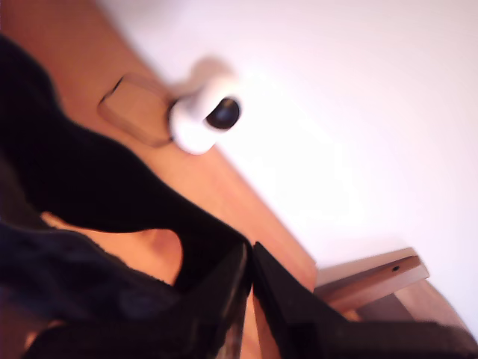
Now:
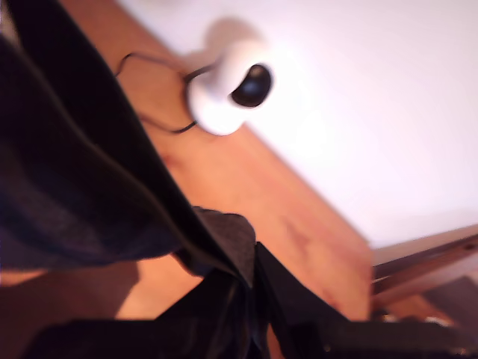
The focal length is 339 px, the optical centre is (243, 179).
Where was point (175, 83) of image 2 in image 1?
[161, 105]
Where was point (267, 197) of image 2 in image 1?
[228, 209]
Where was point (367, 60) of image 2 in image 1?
[317, 105]
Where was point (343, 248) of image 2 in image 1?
[291, 262]
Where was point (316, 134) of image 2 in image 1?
[275, 161]
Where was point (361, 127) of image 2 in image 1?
[311, 158]
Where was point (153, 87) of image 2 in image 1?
[141, 106]
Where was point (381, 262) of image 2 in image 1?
[323, 283]
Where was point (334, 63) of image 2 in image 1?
[292, 105]
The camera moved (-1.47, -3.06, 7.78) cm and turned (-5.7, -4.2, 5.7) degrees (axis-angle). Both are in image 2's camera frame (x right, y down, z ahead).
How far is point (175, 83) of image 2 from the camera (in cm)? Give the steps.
Match in image 1: (161, 105)
Lens distortion: small
Corrected for the turn = (161, 105) rotated by (5.7, 4.2, -5.7) degrees = (176, 78)
Disparity in y = 78 - 83 = -5 px, too small to triangulate
Depth by eye ≈ 45.5 cm
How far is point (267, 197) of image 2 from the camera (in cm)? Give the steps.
Match in image 1: (228, 209)
Lens distortion: small
Corrected for the turn = (228, 209) rotated by (5.7, 4.2, -5.7) degrees = (254, 175)
Disparity in y = 175 - 197 = -22 px
Pixels from centre = 175 - 179 = -4 px
Depth = (focal length × move down - pixels from centre × move ahead) / disparity = (339 × (-3.06) - (-4) × 7.78) / (-22) = (-1037.34 - (-31.12)) / (-22) = -1006.22 / (-22) = 45.7 cm
